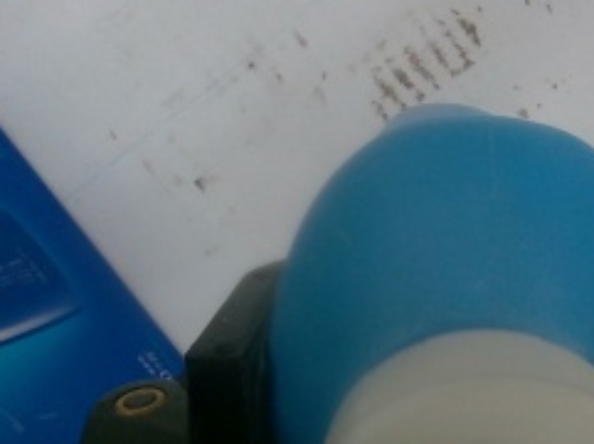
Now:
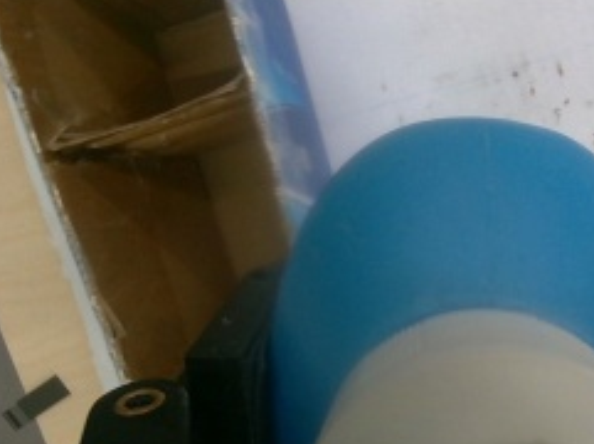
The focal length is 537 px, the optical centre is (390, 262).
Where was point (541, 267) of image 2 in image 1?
moved
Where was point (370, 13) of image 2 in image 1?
[61, 56]
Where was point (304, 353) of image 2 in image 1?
on the gripper
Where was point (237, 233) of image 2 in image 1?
hidden
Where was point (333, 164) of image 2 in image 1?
[99, 239]
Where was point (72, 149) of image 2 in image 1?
out of view
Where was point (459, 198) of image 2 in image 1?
moved
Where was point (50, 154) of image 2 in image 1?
out of view
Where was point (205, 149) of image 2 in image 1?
out of view
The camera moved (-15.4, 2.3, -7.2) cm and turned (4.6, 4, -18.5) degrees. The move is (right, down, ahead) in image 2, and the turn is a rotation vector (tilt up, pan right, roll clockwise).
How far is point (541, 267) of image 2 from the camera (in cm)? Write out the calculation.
In image 1: it moved, so can't triangulate
Estimated depth ≈ 7.4 cm
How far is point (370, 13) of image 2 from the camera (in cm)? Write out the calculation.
In image 1: (61, 56)
Lens distortion: small
Corrected for the turn = (61, 56) rotated by (-4.6, -4, 18.5) degrees = (98, -3)
Parallax in x = 98 − 370 = -272 px
Pixels from centre = 98 − 390 = -292 px
Depth = (focal length × move right − pixels from centre × move ahead) / parallax = (537 × (-15.4) − (-292) × (-7.2)) / (-272) = (-8269.8 − 2102.4) / (-272) = -10372.2 / (-272) = 38.1 cm
